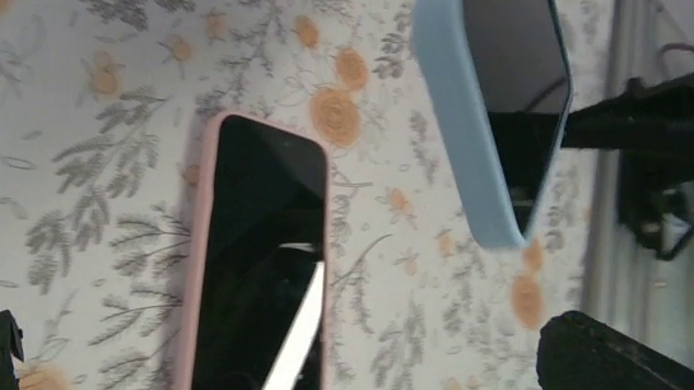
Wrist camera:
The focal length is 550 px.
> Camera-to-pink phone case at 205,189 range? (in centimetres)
25.8 cm
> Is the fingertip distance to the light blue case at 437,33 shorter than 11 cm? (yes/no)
yes
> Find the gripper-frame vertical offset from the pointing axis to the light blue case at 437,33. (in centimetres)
3.9 cm up
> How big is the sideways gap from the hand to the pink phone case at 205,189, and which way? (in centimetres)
3.2 cm to the left
